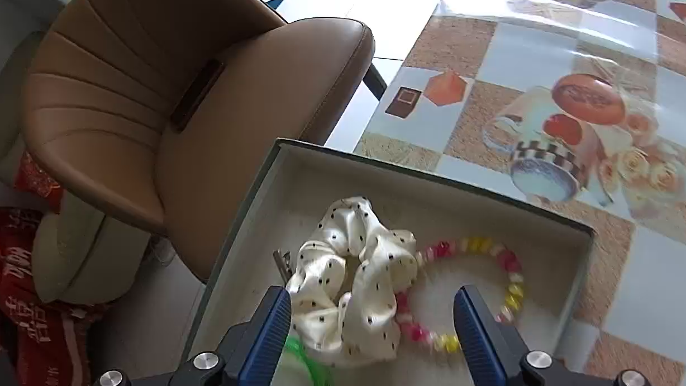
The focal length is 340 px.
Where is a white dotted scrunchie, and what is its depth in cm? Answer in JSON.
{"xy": [350, 328], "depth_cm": 14.9}
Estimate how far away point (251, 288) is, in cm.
24.4
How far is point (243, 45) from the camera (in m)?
0.612
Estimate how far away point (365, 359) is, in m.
0.167
